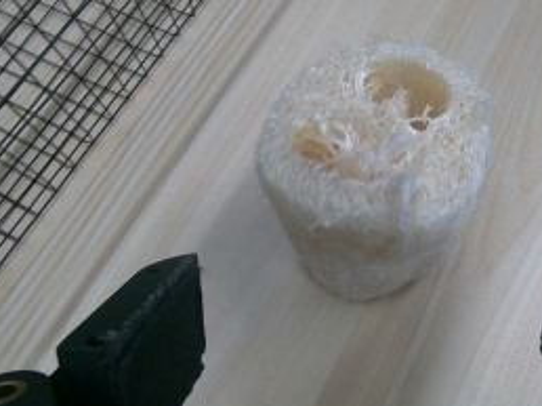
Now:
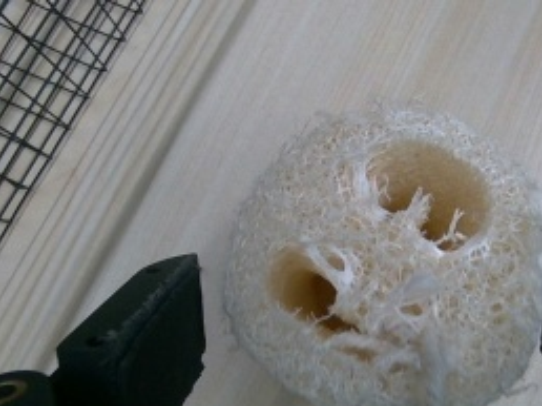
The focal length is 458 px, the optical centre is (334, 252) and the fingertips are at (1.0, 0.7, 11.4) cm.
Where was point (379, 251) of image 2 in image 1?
[370, 124]
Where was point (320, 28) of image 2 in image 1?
[335, 31]
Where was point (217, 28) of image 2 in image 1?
[252, 29]
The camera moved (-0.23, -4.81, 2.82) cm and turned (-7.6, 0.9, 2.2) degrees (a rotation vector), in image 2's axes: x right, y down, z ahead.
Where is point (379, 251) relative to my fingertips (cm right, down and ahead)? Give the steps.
In image 1: (370, 124)
Lens distortion: small
With the camera's turn undone = (370, 124) rotated by (7.6, -0.9, -2.2) degrees = (358, 55)
Shift in y = 55 - 251 = -196 px
Pixels from centre = 55 - 252 = -197 px
Depth = (focal length * move down - pixels from centre * move ahead) / shift = (458 * (-4.81) - (-197) * 2.82) / (-196) = (-2202.98 - (-555.54)) / (-196) = -1647.44 / (-196) = 8.4 cm
Right of the camera = (x - centre x) * depth / focal length = (379 - 334) * 8.4 / 458 = 0.8 cm
Down from the camera = (y - centre y) * depth / focal length = (251 - 252) * 8.4 / 458 = 0.0 cm
From the fingertips = (right, down, depth) - fingertips = (0.8, 0.0, 8.4) - (1.0, 0.7, 11.4) = (-0.2, -0.7, -3.0) cm
Is that point where the fingertips would close? maybe
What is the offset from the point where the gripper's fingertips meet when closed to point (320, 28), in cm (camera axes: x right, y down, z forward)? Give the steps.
In image 1: (335, 31)
Lens distortion: small
With the camera's turn undone = (335, 31) rotated by (7.6, -0.9, -2.2) degrees = (317, -49)
Shift in y = -49 - 28 = -77 px
Pixels from centre = -49 - 252 = -301 px
Depth = (focal length * move down - pixels from centre * move ahead) / shift = (458 * (-4.81) - (-301) * 2.82) / (-77) = (-2202.98 - (-848.82)) / (-77) = -1354.16 / (-77) = 17.6 cm
Right of the camera = (x - centre x) * depth / focal length = (320 - 334) * 17.6 / 458 = -0.5 cm
Down from the camera = (y - centre y) * depth / focal length = (28 - 252) * 17.6 / 458 = -8.6 cm
From the fingertips = (right, down, depth) - fingertips = (-0.5, -8.6, 17.6) - (1.0, 0.7, 11.4) = (-1.5, -9.3, 6.2) cm
Is that point where the fingertips would close? no
